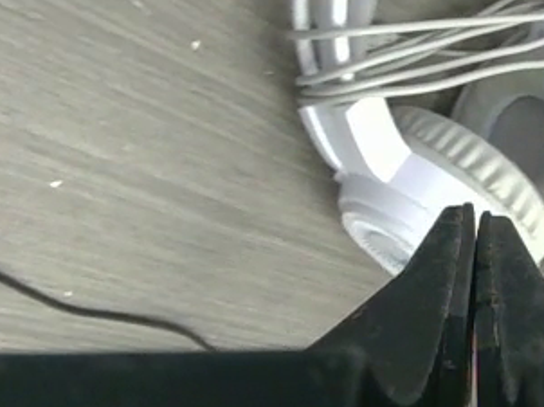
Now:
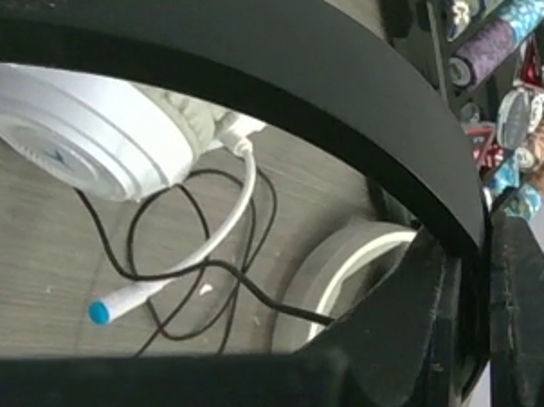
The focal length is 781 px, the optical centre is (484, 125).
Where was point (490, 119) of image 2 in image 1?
out of view
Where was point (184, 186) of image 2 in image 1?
hidden
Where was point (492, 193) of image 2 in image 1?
out of view
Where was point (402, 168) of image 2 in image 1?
moved
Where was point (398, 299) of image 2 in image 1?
on the gripper
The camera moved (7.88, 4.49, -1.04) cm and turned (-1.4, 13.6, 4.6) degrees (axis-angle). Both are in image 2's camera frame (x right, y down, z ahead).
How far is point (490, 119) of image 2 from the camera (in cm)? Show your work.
In image 1: out of view, so can't triangulate
Depth by eye ≈ 74.2 cm
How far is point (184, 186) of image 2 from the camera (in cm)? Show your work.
In image 1: hidden, so can't triangulate
Depth by eye ≈ 48.7 cm
